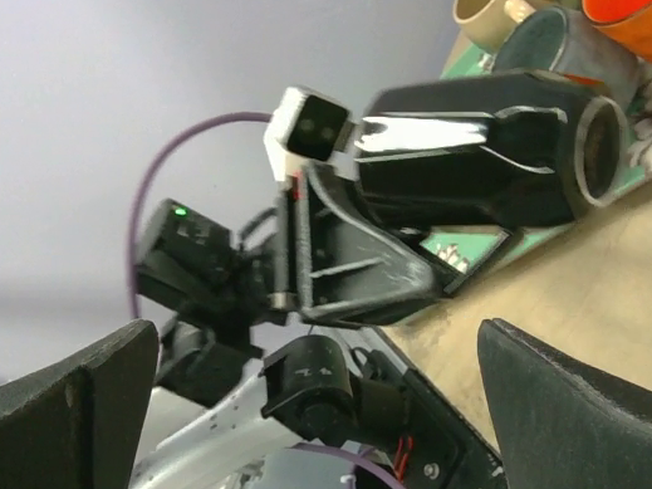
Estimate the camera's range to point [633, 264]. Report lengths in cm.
~38.0 cm.

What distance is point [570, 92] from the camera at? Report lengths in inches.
~8.7 in.

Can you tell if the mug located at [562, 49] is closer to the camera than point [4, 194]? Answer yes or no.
Yes.

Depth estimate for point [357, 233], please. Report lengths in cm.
~31.4 cm.

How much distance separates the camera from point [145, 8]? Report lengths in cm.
~64.5 cm.

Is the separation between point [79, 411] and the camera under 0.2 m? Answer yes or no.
Yes.

